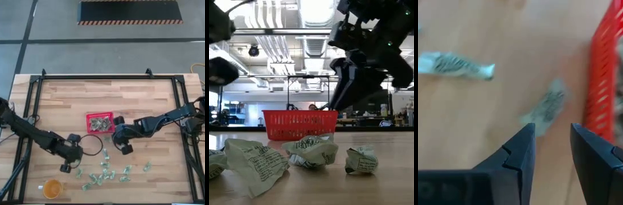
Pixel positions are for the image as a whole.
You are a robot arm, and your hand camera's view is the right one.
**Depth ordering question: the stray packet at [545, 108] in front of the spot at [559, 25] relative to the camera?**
Yes.

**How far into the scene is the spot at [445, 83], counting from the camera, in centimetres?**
Roughly 15.9 cm from the viewpoint.

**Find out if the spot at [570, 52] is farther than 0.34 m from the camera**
No.

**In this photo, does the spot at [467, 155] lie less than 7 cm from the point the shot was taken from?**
No.

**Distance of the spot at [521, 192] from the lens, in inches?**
I'd say 2.4 in.

